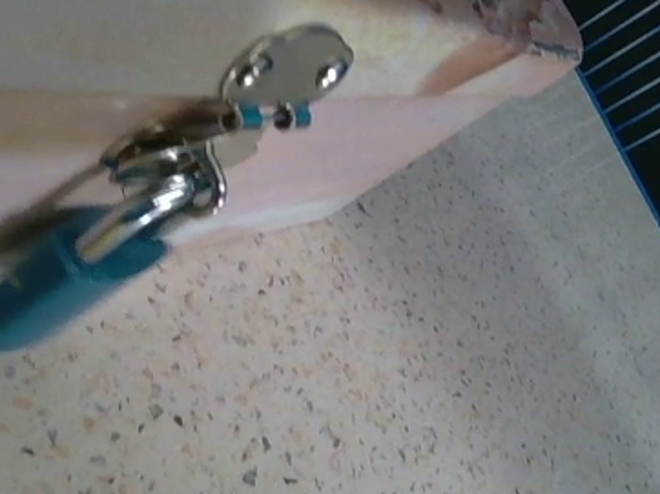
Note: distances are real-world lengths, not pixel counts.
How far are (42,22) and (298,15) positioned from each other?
2.9 cm

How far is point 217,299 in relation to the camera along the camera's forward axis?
17.0cm

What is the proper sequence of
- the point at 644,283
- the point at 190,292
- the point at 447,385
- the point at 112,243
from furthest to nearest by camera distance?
the point at 644,283 > the point at 447,385 > the point at 190,292 > the point at 112,243

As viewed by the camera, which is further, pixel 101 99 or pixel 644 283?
pixel 644 283

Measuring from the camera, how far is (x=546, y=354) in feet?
0.968

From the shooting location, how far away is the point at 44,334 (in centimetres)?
11.7

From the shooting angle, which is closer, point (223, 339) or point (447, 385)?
point (223, 339)

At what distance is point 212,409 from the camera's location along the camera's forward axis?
15.3cm

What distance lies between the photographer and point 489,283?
0.286 m

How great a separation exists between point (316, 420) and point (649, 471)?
8.48 inches

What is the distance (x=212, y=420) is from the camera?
0.497 feet

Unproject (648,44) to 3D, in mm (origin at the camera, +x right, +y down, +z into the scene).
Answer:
(260, -165, 605)

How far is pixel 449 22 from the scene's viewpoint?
10.9cm

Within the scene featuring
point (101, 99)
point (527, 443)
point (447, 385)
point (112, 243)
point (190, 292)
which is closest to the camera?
point (101, 99)

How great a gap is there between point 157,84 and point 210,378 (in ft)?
0.306

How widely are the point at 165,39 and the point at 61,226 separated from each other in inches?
1.69

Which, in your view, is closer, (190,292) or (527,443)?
(190,292)

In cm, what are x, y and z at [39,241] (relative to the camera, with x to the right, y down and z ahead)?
(-4.6, -0.1, 10.9)

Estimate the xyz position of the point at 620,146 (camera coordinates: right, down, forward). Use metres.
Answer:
(0.245, -0.084, 0.618)

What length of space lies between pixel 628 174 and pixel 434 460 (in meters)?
0.410

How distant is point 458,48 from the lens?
0.378 ft

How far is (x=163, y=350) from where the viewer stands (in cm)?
15.0

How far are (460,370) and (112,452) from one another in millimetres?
138
